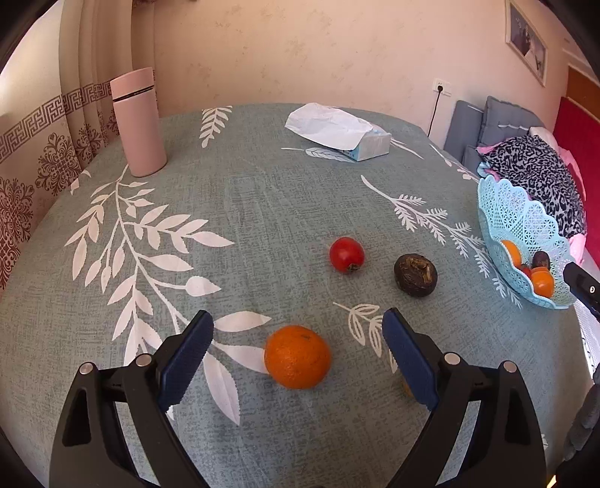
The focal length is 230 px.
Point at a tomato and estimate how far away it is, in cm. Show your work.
Position in the image: (347, 255)
Edges: (329, 259), (363, 248)
Size in the image = √((363 - 329)² + (259 - 248)²) = 36 px
Physical size ≈ 2.9 cm
Depth = focal length × physical size / size in the image = 230 × 2.9 / 36 = 18.5 cm
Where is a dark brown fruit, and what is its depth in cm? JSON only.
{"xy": [416, 274], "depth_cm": 16.7}
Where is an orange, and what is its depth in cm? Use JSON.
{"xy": [296, 357], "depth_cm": 11.1}
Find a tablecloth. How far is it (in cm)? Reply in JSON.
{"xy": [243, 210], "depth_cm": 23.2}
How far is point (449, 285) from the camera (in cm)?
18.5
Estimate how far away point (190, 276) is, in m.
0.172
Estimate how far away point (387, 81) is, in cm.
90.4
